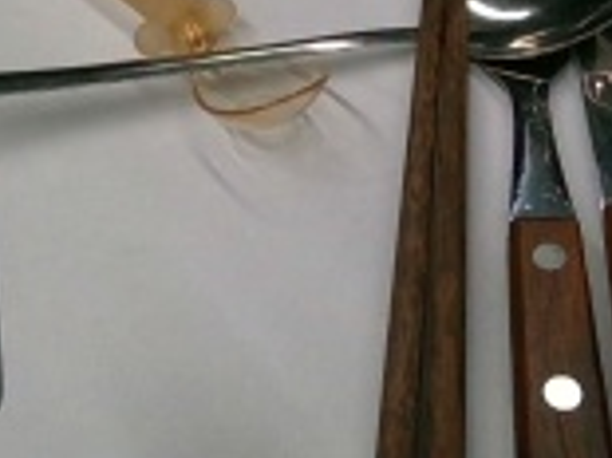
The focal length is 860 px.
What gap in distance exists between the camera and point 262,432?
0.485 feet

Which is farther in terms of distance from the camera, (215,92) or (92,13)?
(92,13)

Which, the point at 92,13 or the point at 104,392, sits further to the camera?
the point at 92,13

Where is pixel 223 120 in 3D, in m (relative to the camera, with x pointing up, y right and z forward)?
(0.025, -0.019, 0.199)

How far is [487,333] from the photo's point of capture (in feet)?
0.503

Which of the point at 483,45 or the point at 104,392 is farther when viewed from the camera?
the point at 483,45

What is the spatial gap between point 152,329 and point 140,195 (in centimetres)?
3.5

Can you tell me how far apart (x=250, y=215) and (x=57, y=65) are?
0.256 feet

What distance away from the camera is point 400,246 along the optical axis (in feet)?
0.532

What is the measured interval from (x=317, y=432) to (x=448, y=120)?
0.230 feet

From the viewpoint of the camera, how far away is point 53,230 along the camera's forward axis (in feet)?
0.604

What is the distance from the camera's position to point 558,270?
0.150m

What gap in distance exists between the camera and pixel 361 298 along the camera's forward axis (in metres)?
0.162

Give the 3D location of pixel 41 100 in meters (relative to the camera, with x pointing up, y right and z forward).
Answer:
(0.032, -0.065, 0.212)

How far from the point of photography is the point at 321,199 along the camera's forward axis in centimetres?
17.9

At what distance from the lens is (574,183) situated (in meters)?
0.171

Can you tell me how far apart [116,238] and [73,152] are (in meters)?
0.031
